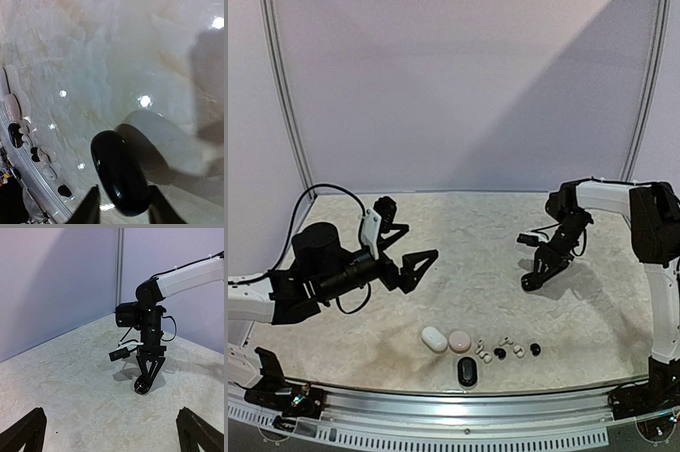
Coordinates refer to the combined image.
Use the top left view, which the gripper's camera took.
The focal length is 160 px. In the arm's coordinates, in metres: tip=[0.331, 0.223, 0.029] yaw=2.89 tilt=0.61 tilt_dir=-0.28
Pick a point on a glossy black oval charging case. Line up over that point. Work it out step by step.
Glossy black oval charging case: at (120, 172)
Going straight down, the gripper lands at: (124, 193)
Gap right in the picture ≈ 0.000 m
Gap up in the picture ≈ 0.022 m
Picture right, in the arm's axes = (cos(yaw), sin(yaw)) = (cos(2.89), sin(2.89)) = (-0.969, 0.249)
Picture up, in the arm's axes = (-sin(yaw), cos(yaw)) = (-0.249, -0.969)
Move = gap right * picture right + gap up * picture up = 0.000 * (-0.969, 0.249) + 0.022 * (-0.249, -0.969) = (-0.005, -0.021) m
Goal = tip + move = (0.331, 0.223) + (-0.005, -0.021) = (0.326, 0.202) m
Length of the move = sqrt((-0.005)^2 + (-0.021)^2) = 0.022 m
Already lined up (within 0.02 m)? 0.022 >= 0.02, so no
